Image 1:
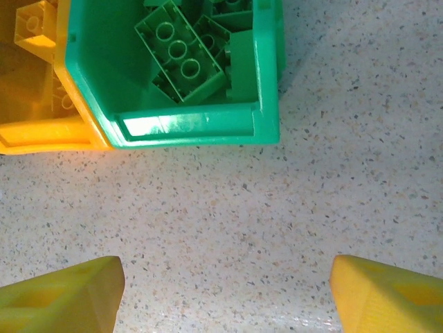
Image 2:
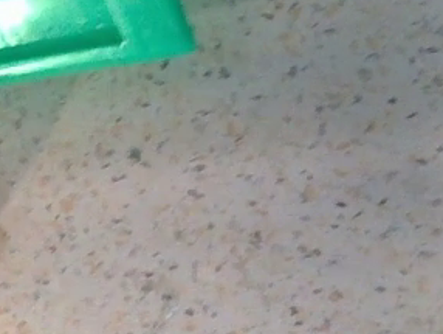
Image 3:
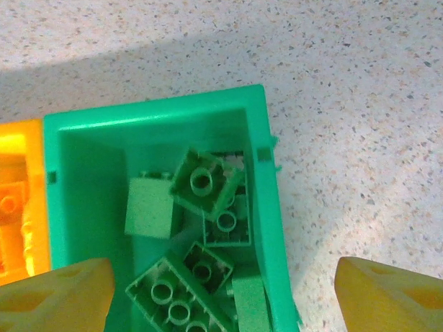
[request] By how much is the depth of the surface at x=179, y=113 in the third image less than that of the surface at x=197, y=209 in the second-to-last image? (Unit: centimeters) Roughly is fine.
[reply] 3
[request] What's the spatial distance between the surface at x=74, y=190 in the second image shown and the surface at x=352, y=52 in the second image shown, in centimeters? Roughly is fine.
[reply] 9
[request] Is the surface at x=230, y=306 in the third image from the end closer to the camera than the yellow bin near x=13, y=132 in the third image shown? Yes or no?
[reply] no
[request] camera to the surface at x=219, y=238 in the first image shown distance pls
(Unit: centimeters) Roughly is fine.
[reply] 20
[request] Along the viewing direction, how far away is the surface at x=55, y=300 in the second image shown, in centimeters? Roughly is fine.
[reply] 18
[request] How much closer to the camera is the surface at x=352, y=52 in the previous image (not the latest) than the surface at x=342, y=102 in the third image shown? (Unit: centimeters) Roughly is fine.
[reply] 5
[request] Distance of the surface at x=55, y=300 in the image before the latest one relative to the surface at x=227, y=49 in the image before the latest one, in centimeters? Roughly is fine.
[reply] 9
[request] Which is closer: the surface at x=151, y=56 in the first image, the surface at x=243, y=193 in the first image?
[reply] surface at x=243, y=193 in the first image
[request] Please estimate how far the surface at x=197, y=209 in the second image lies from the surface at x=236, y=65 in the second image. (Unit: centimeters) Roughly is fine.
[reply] 4
